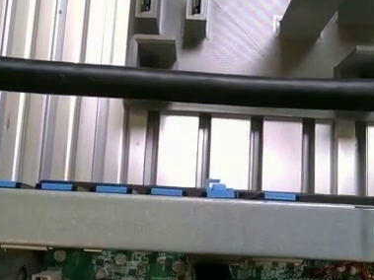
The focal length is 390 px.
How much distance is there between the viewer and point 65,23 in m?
0.312

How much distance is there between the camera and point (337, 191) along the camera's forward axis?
0.290 m

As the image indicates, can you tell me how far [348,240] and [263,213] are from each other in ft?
0.088

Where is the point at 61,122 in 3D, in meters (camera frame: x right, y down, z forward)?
(-0.095, -0.013, 0.295)

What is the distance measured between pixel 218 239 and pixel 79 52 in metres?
0.236

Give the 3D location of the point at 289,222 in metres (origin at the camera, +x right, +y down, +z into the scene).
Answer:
(0.030, 0.025, 0.114)

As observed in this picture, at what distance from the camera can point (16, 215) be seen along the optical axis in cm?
11.2

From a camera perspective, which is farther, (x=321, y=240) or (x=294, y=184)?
(x=294, y=184)

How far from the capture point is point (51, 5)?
31.5cm

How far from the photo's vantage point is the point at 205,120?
0.985 ft

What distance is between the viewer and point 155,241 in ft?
0.367

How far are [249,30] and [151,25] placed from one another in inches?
2.99

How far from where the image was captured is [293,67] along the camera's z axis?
0.996 feet

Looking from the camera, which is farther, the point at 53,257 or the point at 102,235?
the point at 53,257

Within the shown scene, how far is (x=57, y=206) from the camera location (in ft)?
0.371

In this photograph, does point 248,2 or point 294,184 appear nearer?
point 294,184

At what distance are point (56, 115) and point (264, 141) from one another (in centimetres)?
15.9
